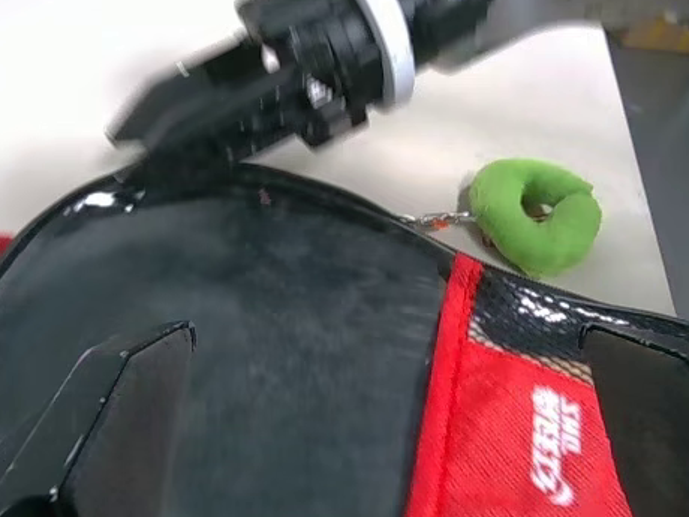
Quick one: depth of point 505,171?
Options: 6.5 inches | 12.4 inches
12.4 inches
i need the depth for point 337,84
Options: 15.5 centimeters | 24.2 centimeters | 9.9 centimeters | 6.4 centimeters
24.2 centimeters
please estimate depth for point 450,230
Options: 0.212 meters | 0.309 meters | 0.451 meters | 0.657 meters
0.309 meters
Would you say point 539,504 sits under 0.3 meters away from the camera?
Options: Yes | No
Yes
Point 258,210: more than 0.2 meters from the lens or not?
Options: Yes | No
Yes
